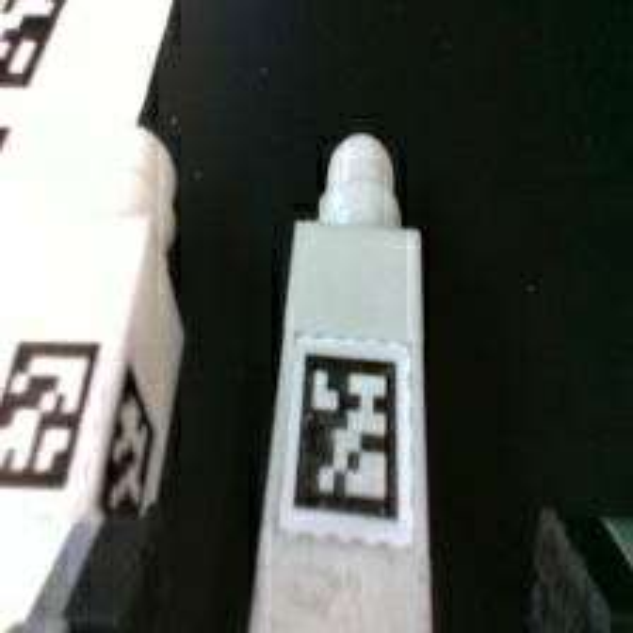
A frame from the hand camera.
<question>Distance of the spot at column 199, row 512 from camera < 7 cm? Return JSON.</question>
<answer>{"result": false}</answer>
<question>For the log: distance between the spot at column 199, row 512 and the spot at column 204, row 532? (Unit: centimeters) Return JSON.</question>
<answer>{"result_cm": 0.3}</answer>
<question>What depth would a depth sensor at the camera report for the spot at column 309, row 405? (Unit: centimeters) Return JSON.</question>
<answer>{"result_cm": 9.0}</answer>
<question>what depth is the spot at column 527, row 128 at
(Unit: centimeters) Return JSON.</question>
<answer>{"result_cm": 16.2}</answer>
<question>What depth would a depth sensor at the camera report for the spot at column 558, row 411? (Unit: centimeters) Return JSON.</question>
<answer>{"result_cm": 12.2}</answer>
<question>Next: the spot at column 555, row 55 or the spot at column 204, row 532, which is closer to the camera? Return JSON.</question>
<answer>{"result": "spot at column 204, row 532"}</answer>
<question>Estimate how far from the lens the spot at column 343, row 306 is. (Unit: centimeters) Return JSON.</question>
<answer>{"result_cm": 9.9}</answer>
